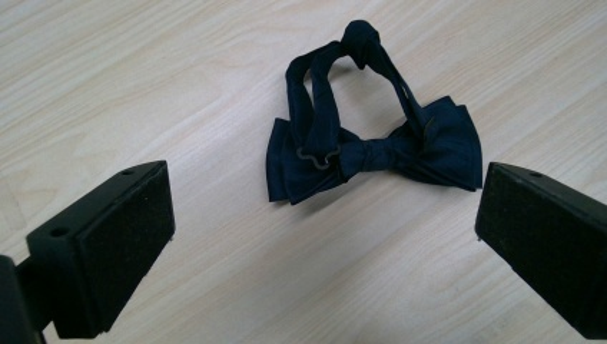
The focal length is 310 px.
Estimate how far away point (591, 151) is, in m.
0.174
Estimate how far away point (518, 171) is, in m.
0.082
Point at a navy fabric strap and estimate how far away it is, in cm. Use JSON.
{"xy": [319, 154], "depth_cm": 15.4}
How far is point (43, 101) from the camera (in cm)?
19.5
